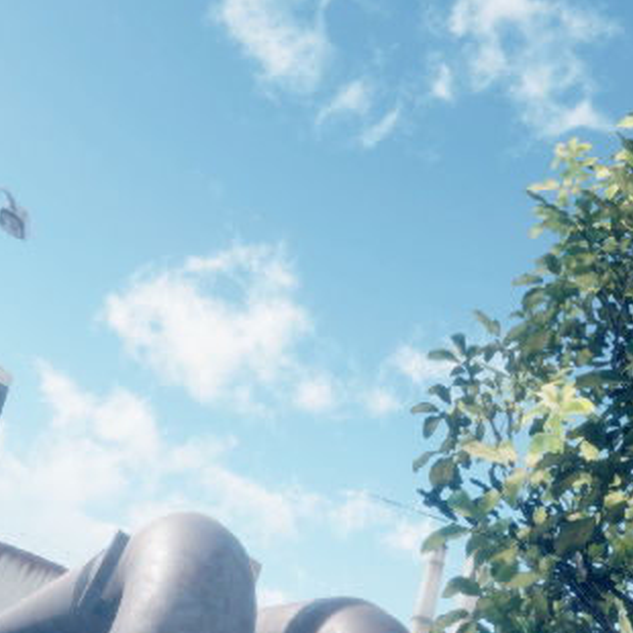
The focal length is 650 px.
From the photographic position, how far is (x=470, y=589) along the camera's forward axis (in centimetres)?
270

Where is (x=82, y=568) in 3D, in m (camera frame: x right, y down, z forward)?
(-1.55, 1.68, 4.27)

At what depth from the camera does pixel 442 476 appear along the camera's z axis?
129 inches

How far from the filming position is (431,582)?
6979cm

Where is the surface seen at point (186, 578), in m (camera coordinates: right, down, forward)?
(-0.52, 1.07, 2.60)

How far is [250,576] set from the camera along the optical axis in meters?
2.86

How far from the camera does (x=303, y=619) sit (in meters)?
3.52

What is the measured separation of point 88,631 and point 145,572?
1.93 meters

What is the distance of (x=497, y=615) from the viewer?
8.95 ft

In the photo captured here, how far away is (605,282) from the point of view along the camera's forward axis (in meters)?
3.01

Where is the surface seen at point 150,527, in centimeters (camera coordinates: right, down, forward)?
(-82, 105, 318)

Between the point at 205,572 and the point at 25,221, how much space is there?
29.0 feet

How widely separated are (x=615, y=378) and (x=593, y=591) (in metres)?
0.95

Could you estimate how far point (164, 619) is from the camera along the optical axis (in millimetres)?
2430

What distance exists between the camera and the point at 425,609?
68026 mm

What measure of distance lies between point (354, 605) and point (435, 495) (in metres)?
0.80

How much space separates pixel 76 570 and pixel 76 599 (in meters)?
0.41

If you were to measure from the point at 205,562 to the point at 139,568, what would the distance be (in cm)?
30
